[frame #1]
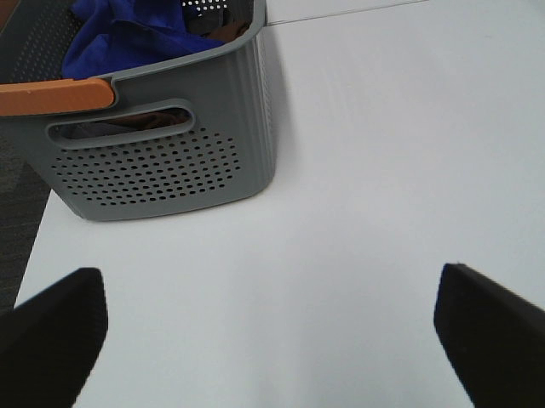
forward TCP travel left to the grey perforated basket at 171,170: 11 in.
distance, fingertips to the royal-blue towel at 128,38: 18 in.
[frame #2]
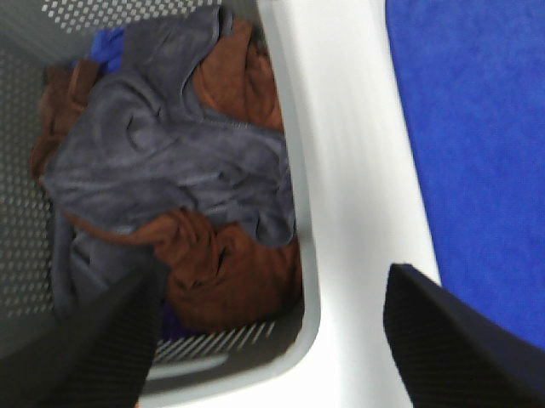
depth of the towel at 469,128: 18 in.
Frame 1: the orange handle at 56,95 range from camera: 12 in.
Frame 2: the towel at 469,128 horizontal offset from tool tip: Right by 8 in.
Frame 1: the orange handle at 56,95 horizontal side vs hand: Left.
